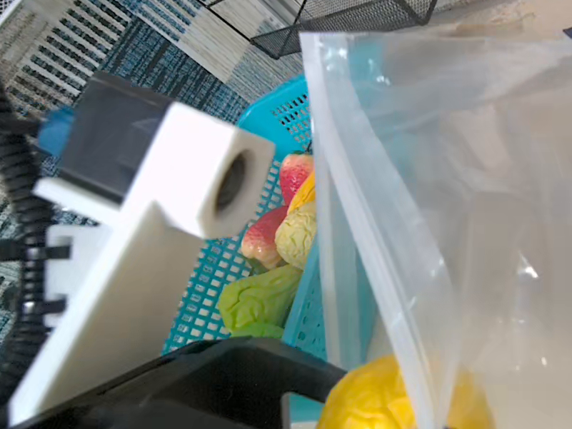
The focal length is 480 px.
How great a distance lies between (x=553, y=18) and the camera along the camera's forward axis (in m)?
0.422

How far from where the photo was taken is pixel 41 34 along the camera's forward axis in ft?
2.366

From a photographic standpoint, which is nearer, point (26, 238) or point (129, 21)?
point (26, 238)

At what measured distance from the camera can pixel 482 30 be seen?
20.18 inches

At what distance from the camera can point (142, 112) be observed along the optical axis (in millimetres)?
143

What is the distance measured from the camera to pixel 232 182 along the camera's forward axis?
5.90 inches

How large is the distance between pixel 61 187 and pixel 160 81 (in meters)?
0.669

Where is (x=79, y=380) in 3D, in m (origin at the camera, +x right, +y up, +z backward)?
(-0.051, -0.041, -0.151)

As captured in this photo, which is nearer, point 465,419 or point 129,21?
point 465,419

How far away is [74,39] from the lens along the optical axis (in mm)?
736

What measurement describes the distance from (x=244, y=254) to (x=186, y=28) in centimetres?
37.9

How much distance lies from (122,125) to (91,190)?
0.061ft

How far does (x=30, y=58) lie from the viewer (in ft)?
2.356

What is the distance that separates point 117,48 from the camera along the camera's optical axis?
75.8cm

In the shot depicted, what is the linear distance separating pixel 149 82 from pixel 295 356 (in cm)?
66.9

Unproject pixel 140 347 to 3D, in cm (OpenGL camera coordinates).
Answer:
(-4.0, -3.7, -16.8)

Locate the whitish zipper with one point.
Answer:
(347,182)

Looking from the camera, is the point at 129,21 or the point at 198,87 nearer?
the point at 129,21
